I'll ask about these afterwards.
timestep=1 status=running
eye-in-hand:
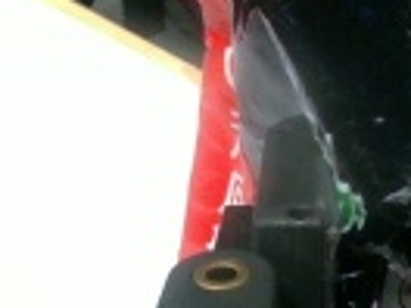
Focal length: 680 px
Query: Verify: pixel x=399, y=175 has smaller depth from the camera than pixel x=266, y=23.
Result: Yes
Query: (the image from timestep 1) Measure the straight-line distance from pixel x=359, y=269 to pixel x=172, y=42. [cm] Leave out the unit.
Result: 175.4
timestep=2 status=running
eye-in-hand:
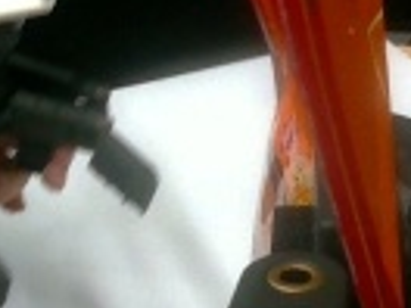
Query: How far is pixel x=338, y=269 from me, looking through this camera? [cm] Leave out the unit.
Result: 7.5
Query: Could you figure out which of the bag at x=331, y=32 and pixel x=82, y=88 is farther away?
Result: pixel x=82, y=88
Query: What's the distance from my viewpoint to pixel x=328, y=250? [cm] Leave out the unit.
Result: 8.2
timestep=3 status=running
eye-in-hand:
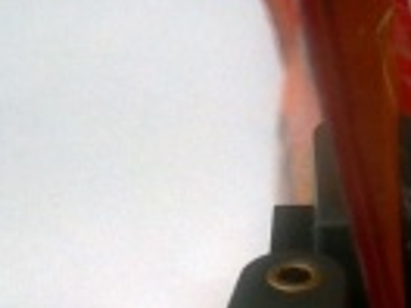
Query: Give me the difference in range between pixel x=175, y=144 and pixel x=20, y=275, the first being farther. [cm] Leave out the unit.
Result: 6.2
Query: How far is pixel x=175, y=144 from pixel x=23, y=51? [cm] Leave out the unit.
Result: 20.7
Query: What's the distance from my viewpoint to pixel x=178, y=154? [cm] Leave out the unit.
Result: 44.9
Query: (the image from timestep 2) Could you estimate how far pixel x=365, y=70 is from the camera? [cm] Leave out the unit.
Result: 7.1
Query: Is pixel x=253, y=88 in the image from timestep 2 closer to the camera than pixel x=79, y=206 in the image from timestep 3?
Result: No
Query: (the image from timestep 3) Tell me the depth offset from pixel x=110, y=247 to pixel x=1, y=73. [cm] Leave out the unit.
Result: 17.6
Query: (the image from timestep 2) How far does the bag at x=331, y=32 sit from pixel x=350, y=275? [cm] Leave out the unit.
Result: 2.7
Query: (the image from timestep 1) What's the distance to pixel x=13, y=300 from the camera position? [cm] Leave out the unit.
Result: 38.9
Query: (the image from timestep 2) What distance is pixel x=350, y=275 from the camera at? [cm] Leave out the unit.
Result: 7.4
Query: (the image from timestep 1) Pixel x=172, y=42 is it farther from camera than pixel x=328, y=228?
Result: Yes
